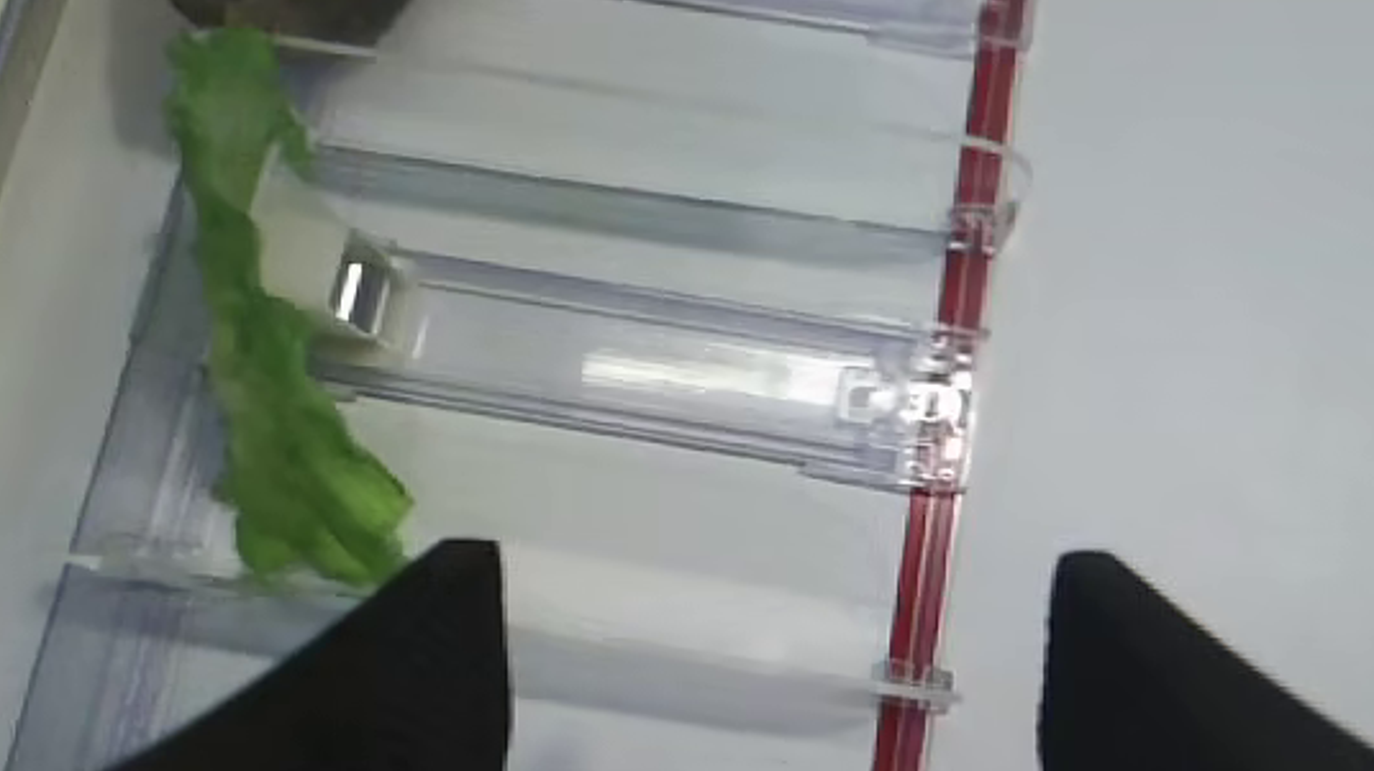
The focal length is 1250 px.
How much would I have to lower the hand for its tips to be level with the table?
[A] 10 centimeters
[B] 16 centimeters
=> B
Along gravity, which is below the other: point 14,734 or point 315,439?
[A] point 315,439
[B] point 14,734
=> B
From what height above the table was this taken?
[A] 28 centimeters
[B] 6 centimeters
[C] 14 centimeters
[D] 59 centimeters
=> A
